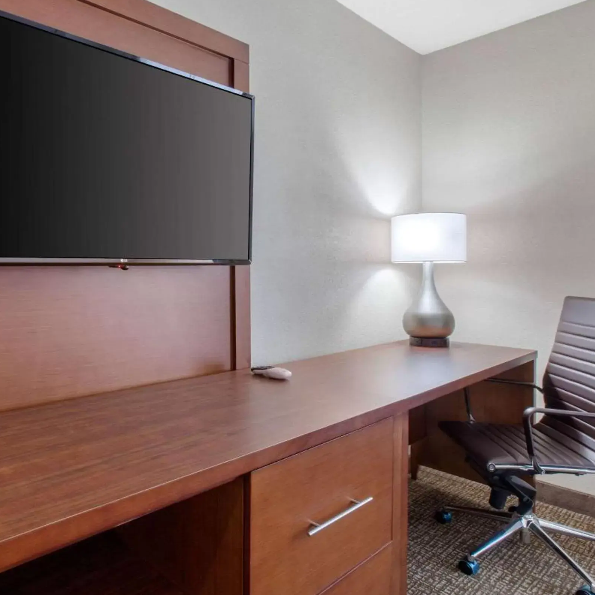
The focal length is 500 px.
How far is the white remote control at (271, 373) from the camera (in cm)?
174.3
